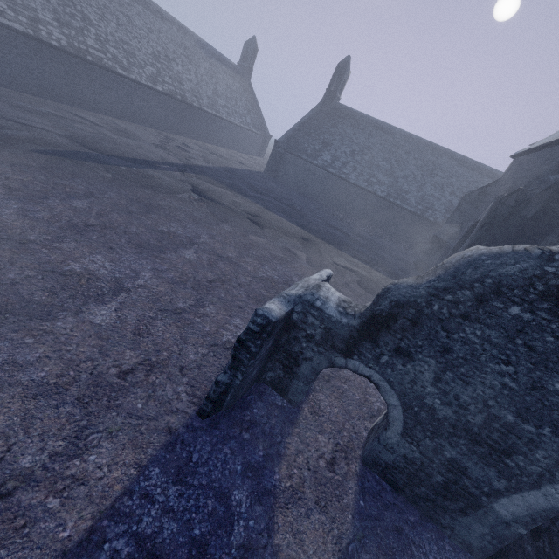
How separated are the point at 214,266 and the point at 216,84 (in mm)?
31998

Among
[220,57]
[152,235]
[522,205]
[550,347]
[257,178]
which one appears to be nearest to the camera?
[550,347]

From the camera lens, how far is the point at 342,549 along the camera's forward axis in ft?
10.9

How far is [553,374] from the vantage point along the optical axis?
3.05m

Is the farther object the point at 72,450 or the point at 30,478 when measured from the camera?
the point at 72,450

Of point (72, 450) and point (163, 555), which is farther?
point (72, 450)

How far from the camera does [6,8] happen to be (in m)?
14.4

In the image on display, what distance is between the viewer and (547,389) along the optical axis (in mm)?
3111

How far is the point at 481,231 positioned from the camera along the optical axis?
32.8ft

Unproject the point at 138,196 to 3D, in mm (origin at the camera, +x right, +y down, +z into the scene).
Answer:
(-5007, -2961, 9922)

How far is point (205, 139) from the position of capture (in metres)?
30.3

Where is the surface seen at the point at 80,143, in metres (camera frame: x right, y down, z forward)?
(-8.75, -5.98, 12.30)

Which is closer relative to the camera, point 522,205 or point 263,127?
point 522,205

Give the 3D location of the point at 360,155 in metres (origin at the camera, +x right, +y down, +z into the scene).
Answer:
(7.75, -11.86, 26.81)

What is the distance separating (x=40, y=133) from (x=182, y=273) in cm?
1033

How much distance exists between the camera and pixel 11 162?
8164 mm

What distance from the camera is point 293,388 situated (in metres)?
4.73

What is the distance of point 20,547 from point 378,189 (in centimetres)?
2726

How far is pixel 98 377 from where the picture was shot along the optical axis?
152 inches

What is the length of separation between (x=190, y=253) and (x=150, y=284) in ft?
6.80

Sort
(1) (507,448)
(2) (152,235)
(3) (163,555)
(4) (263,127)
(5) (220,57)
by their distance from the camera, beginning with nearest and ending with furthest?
(3) (163,555), (1) (507,448), (2) (152,235), (5) (220,57), (4) (263,127)

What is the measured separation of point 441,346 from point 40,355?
208 inches

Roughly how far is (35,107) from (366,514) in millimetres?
20893
